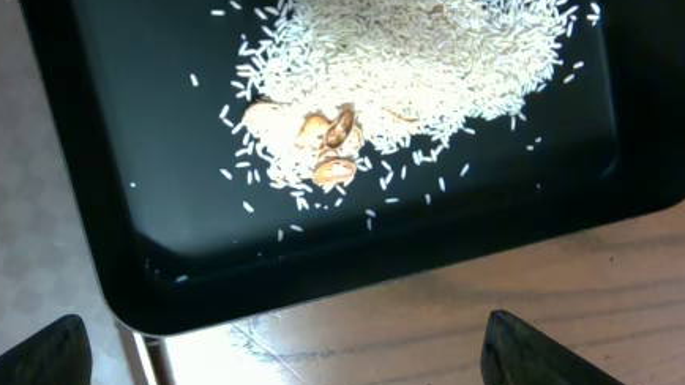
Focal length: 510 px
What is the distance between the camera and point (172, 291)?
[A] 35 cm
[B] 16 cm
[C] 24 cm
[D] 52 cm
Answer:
C
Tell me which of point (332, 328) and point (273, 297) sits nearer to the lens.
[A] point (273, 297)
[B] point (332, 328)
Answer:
A
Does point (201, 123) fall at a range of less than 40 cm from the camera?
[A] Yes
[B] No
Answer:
A
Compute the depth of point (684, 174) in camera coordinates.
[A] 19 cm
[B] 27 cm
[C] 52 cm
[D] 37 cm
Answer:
B
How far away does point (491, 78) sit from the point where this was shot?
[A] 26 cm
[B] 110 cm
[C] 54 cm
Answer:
A
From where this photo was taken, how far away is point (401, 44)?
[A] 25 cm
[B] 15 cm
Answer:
A
